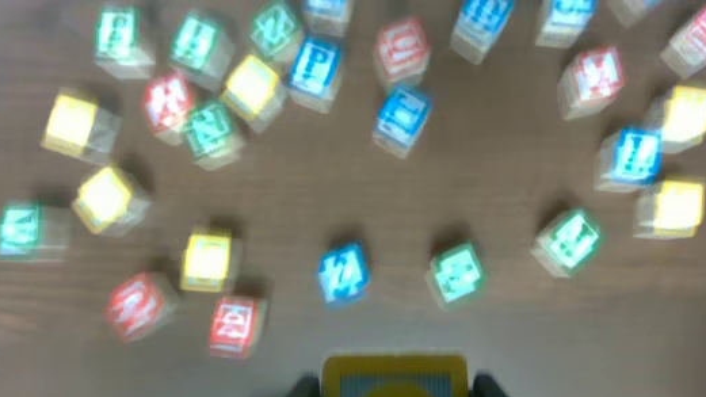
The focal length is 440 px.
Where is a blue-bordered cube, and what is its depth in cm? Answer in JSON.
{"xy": [343, 273], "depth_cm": 31.5}
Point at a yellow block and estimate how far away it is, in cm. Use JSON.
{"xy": [75, 110], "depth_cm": 32.1}
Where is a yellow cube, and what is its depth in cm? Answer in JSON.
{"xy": [208, 268], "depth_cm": 31.6}
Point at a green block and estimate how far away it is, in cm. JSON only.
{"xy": [21, 222], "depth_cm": 31.8}
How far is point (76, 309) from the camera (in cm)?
34.6
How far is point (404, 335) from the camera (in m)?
0.342
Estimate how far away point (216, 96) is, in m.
0.350
